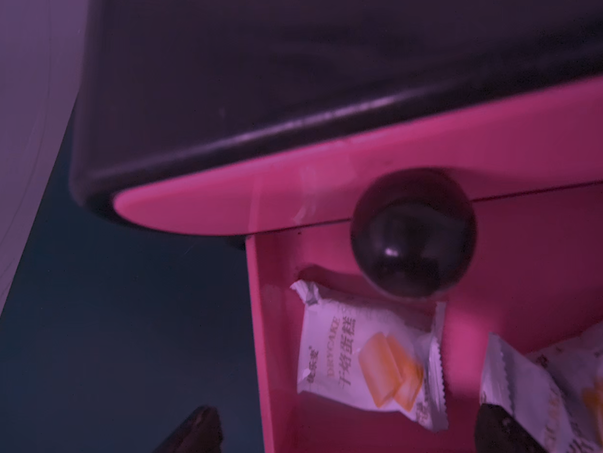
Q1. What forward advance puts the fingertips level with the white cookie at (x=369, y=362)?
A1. roughly 4.4 cm

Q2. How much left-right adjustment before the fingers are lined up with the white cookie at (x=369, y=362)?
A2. right 1.3 cm

